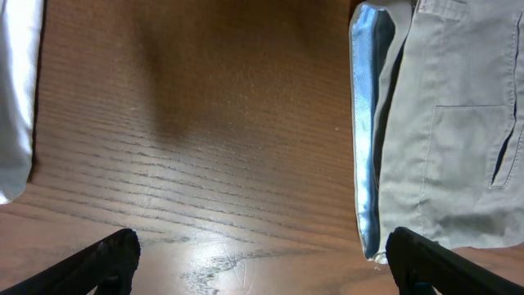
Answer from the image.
Operator: Are my fingertips within 20cm of the wrinkled cloth @ (x=20, y=97)?
Robot: yes
